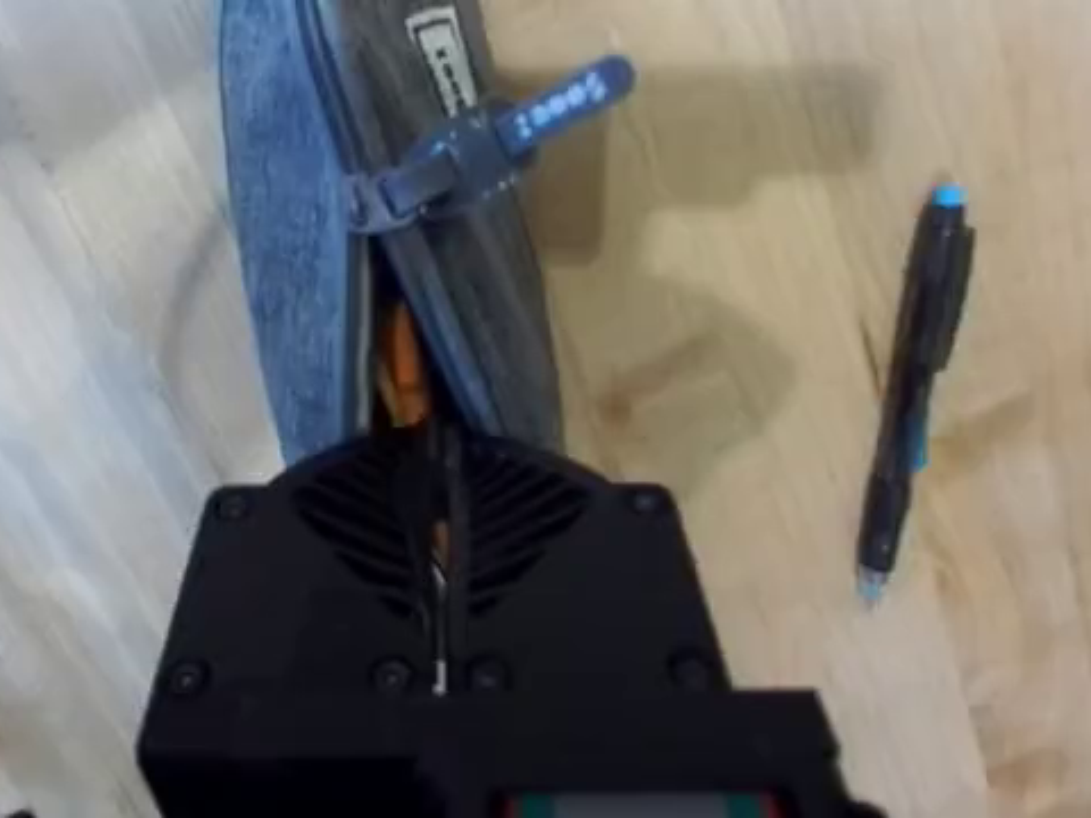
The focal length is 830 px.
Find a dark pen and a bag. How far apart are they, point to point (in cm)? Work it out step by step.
Dark pen: pixel (939, 262), depth ≈ 26.3 cm
Bag: pixel (380, 151), depth ≈ 18.8 cm
Difference in the image plane ≈ 17.3 cm
Depth difference = 26.3 - 18.8 = 7.5 cm
Distance = sqrt(difference in the image plane^2 + depth difference^2) = sqrt(17.3^2 + 7.5^2) = 18.9 cm
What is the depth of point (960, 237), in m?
0.260
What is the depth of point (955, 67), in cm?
25.2
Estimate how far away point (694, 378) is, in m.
0.286
